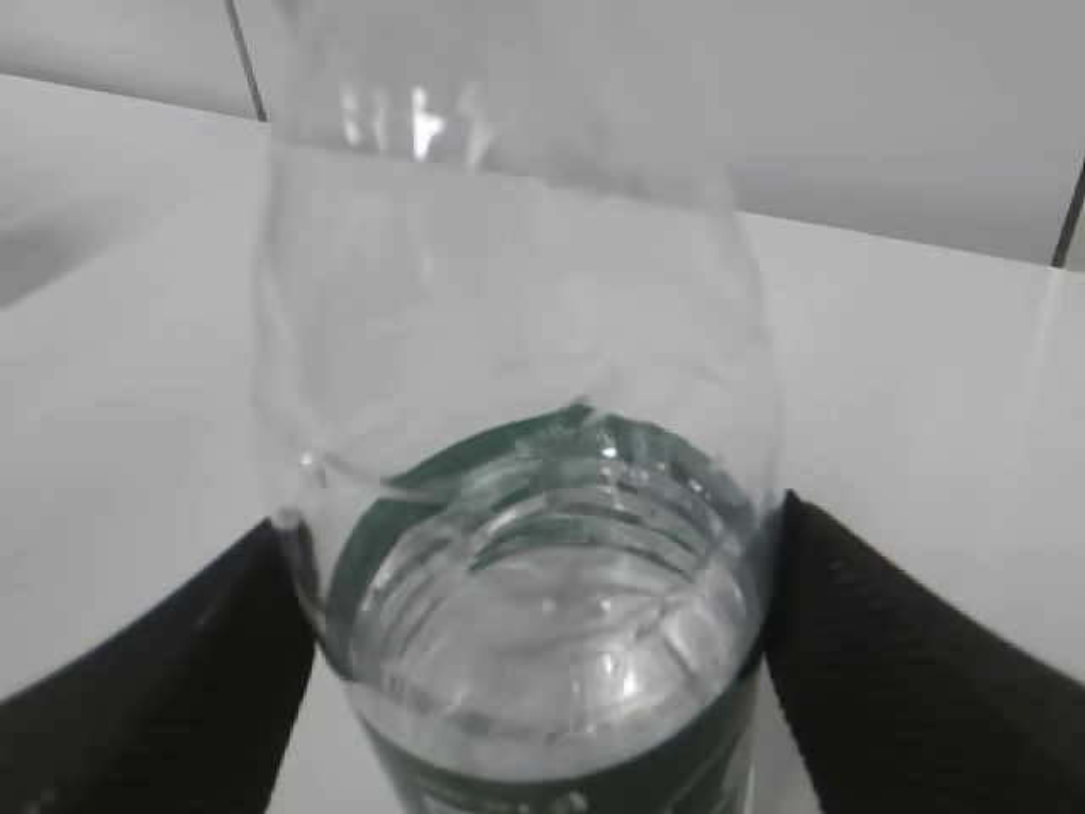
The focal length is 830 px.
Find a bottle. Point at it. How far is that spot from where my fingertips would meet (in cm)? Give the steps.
Where the fingertips would meet: pixel (538, 552), depth ~ 12.1 cm
Bottle: pixel (517, 153), depth ~ 39.3 cm
Forward = object depth - fingertip depth = 39.3 - 12.1 = 27.2 cm
Right of the fingertips ~ -1.2 cm
Down from the fingertips ~ -13.1 cm
Total distance = sqrt(forward**2 + right**2 + down**2) = sqrt(27.2**2 + (-1.2)**2 + (-13.1)**2) = 30.2 cm
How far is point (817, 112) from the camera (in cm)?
34.8
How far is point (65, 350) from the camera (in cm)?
31.5
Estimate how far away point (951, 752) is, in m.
0.071
